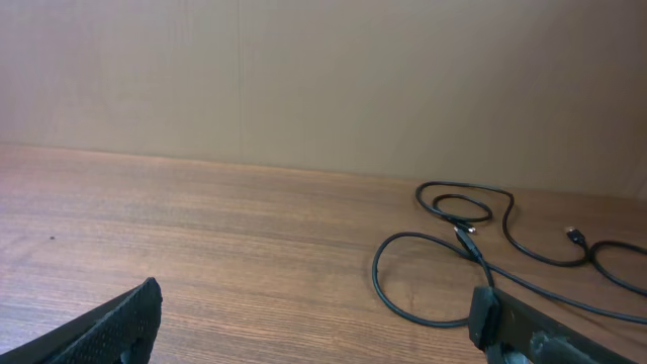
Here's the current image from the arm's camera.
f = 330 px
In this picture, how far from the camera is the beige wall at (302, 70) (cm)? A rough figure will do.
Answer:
56 cm.
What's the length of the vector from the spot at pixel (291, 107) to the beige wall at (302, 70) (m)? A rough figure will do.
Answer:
0.07 m.
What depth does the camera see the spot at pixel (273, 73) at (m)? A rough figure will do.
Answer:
0.57 m.
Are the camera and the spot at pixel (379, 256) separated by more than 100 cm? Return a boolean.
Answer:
False
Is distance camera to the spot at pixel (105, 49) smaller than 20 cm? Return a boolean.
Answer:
False
